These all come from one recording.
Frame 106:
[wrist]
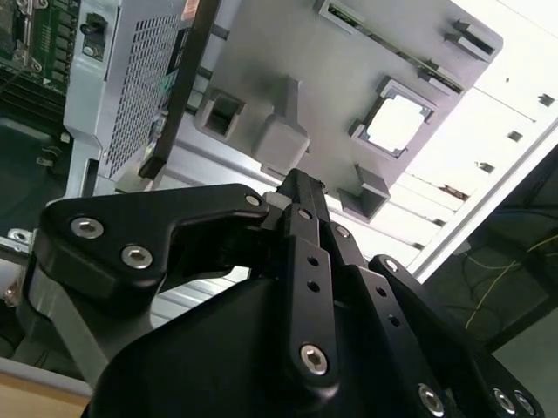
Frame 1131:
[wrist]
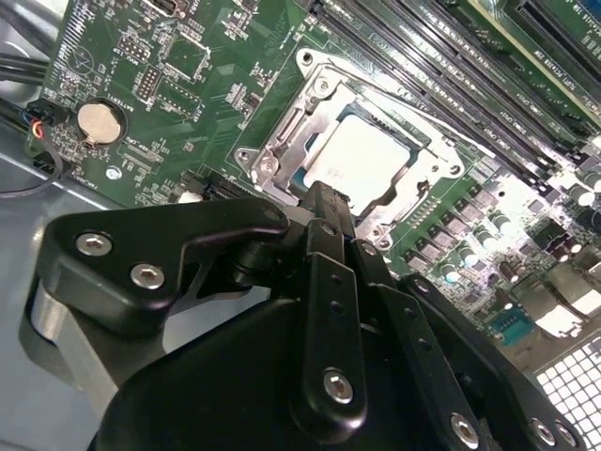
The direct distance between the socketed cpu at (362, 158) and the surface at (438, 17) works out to 7 cm.
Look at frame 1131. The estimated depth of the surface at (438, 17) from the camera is 16 cm.
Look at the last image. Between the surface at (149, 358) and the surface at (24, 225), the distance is 14 cm.
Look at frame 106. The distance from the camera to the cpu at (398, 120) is 32 cm.
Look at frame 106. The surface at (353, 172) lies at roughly 37 cm from the camera.
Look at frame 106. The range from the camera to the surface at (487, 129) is 35 cm.
